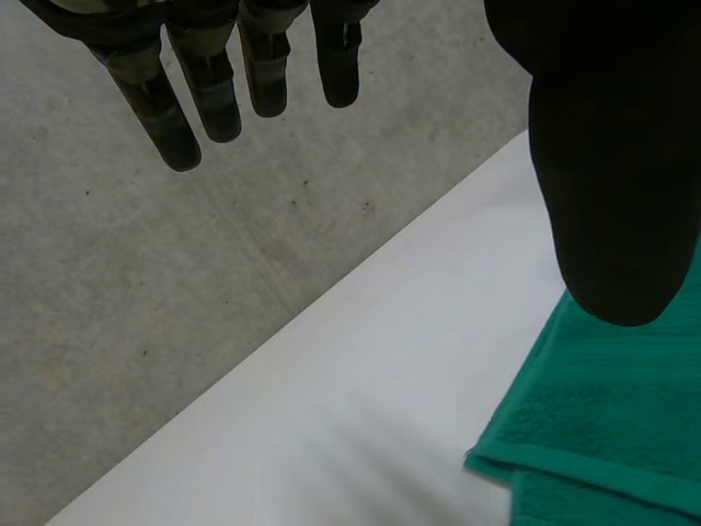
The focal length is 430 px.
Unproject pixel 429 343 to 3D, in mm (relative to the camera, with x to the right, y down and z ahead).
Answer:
(74, 73, 408)

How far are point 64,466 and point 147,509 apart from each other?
8.07 inches

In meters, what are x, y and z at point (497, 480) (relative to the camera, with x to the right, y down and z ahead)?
(0.085, 0.124, 0.247)

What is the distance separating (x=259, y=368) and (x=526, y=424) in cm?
41.0

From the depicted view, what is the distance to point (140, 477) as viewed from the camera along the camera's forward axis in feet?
1.681

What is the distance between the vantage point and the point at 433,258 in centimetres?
58.2

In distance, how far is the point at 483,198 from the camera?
2.226 feet

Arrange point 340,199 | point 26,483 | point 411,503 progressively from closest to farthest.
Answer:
point 411,503
point 26,483
point 340,199

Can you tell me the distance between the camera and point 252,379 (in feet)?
1.886

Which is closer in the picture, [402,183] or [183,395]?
[183,395]

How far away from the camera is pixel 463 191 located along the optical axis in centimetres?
78.1

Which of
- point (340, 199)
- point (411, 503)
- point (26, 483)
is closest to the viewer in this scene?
point (411, 503)

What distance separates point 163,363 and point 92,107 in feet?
1.177

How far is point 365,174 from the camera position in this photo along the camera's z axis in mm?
759

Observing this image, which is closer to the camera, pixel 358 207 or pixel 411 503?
pixel 411 503

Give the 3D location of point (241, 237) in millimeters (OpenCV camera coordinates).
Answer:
(-169, -45, 660)

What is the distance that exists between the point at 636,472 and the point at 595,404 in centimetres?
4.8

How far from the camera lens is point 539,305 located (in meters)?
0.365

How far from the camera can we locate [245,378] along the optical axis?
59.2 centimetres

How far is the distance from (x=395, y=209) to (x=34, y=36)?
1.877 ft

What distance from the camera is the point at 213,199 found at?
63.9cm

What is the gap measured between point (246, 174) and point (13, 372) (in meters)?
0.398

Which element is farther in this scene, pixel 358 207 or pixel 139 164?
pixel 358 207
